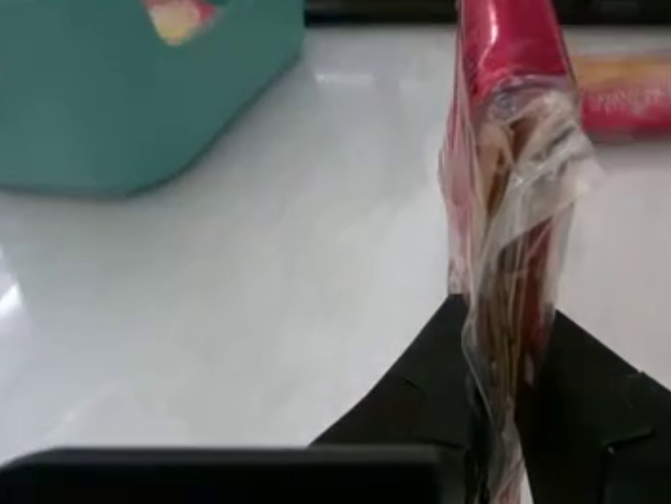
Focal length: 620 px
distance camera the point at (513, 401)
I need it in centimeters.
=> about 8.0 cm
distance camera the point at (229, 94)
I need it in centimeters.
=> about 40.0 cm
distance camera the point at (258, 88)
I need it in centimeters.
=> about 43.5 cm
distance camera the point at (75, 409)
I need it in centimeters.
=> about 26.2 cm
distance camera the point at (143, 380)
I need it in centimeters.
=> about 26.6 cm
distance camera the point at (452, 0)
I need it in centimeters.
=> about 50.5 cm
